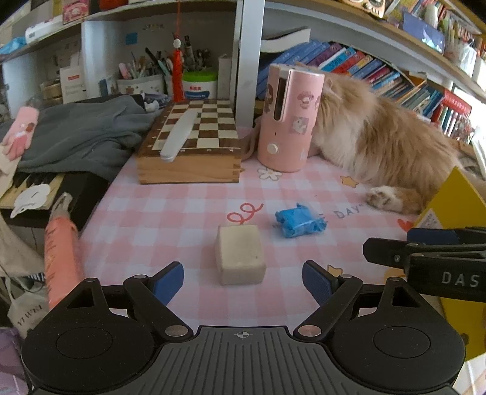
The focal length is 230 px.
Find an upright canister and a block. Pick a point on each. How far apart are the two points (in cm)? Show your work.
Upright canister: pixel (289, 118), depth ≈ 29.3 cm
Block: pixel (240, 254), depth ≈ 19.8 cm
Gap across the image ≈ 17.7 cm
Depth gap = 29.3 − 19.8 = 9.5 cm
Total distance = √(gap across the image² + depth gap²) = √(17.7² + 9.5²) = 20.1 cm
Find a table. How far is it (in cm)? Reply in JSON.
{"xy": [188, 213], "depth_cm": 26.6}
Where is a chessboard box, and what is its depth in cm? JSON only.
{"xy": [194, 143], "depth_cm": 30.3}
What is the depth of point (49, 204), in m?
0.234
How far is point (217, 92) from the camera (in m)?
0.487
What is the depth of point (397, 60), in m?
0.510
